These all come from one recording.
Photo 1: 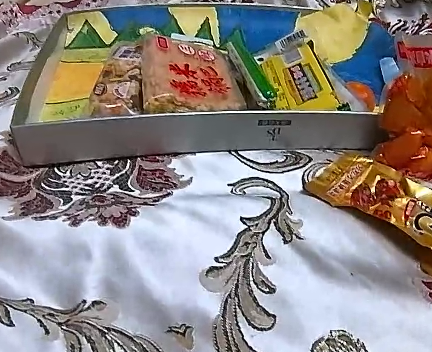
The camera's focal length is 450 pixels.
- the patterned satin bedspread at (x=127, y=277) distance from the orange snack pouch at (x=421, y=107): 0.232 m
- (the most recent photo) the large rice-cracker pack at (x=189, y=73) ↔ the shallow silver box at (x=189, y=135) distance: 0.067 m
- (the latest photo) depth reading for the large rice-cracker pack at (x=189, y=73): 0.358 m
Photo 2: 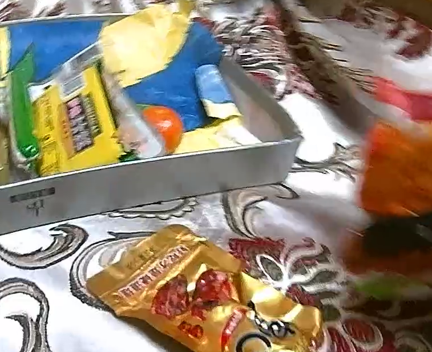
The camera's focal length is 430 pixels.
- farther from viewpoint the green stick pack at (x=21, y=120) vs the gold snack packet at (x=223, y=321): The green stick pack
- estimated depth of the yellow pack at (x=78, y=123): 0.242 m
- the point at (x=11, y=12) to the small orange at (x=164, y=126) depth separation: 0.197 m
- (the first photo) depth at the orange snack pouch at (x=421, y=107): 0.299 m
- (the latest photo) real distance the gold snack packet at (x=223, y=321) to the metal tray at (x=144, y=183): 0.096 m
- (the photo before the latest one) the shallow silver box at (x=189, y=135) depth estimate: 0.320 m
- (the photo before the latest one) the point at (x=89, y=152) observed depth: 0.320 m
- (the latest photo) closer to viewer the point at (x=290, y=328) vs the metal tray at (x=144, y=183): The point at (x=290, y=328)
